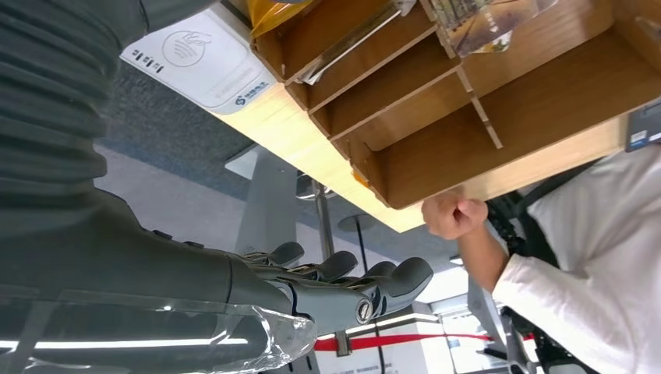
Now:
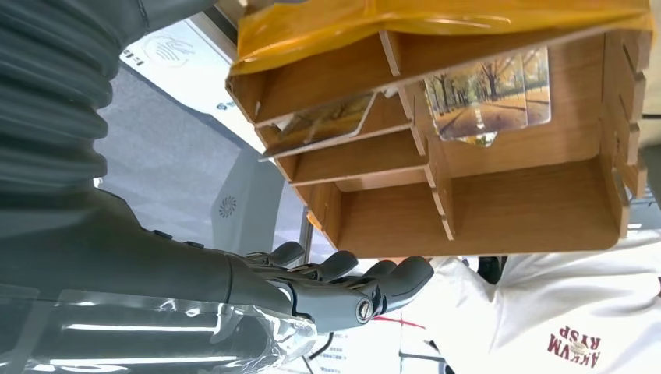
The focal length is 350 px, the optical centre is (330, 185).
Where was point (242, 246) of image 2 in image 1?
hidden
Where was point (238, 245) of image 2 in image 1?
hidden
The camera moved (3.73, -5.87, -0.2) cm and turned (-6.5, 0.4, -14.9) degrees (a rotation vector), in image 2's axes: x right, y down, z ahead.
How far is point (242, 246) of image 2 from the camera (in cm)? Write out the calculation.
Same point in image 1: hidden, so can't triangulate
Depth ≈ 134.8 cm
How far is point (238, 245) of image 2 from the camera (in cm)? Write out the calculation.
Same point in image 1: hidden, so can't triangulate
Depth ≈ 133.6 cm
